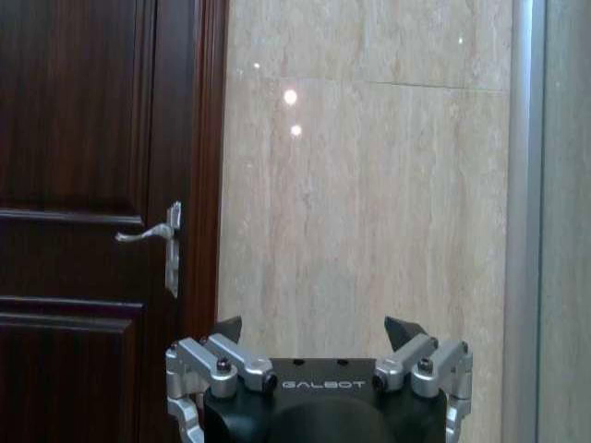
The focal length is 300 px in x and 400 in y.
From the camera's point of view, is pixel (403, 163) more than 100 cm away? nope
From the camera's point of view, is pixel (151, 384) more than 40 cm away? yep
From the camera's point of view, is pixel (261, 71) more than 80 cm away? nope
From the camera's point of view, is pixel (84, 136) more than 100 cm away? nope
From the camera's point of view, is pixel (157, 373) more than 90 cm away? nope
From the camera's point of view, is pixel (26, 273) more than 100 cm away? nope
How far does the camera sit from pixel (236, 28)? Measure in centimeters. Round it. 54 cm
